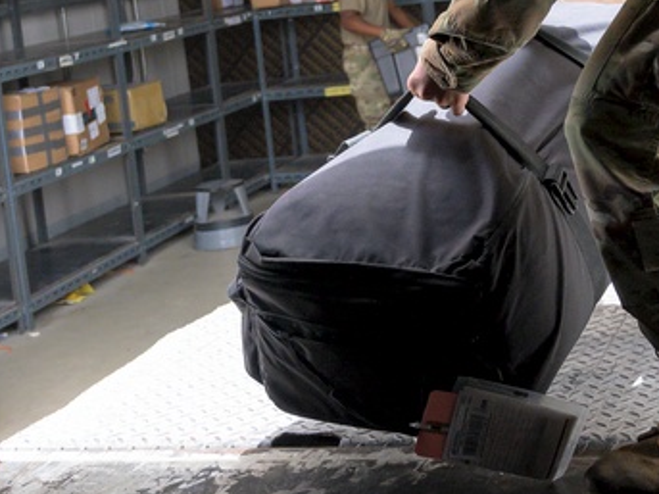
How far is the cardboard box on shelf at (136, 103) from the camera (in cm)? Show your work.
Endpoints: (106, 111), (167, 103)
Actual size ≈ 33.4 cm
Size in the image = sqrt((167 - 106)^2 + (111 - 103)^2) = 62 px
Focal length ≈ 1240 px
Distance from the camera = focal length * actual size / size in the image = 1240 * 33.4 / 62 = 668.0 cm
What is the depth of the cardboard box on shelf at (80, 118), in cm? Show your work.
Endpoints: (79, 80), (89, 153)
Actual size ≈ 36.7 cm
Size in the image = sqrt((89 - 79)^2 + (153 - 80)^2) = 74 px
Distance from the camera = focal length * actual size / size in the image = 1240 * 36.7 / 74 = 615.0 cm
